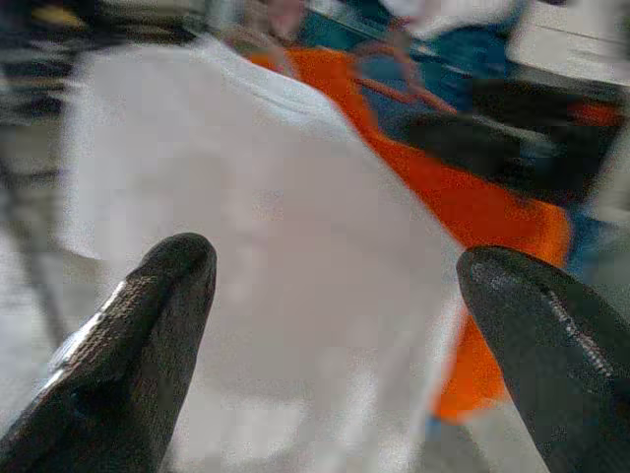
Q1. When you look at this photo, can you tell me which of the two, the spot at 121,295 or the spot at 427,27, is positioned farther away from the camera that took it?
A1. The spot at 427,27.

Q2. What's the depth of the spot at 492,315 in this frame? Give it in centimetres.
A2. 9.0 centimeters.

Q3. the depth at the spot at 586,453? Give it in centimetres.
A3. 6.3 centimeters.

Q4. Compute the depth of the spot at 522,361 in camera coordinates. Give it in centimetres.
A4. 7.9 centimeters.

